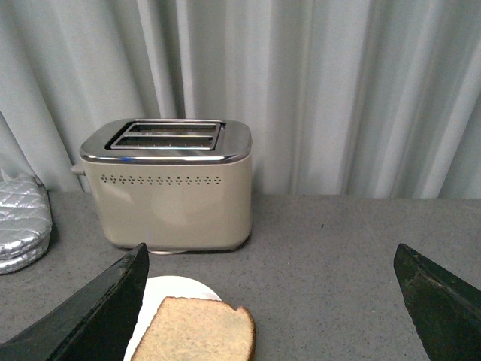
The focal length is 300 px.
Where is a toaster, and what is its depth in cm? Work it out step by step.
Position in the image: (169, 180)
Opposite edges: (89, 185), (250, 185)
Span in the image = 250 - 89 = 161 px
True span: about 23.6 cm
Distance = focal length * true span / span in the image = 300 * 23.6 / 161 = 44.0 cm
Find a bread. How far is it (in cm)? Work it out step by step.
Position in the image: (189, 329)
Opposite edges: (147, 329), (254, 329)
Span in the image = 254 - 147 = 107 px
True span: about 13.4 cm
Distance = focal length * true span / span in the image = 300 * 13.4 / 107 = 37.6 cm
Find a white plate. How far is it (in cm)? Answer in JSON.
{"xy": [176, 286], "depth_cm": 42.8}
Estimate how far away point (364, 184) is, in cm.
68.1
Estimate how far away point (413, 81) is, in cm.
52.7
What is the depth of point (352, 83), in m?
0.531
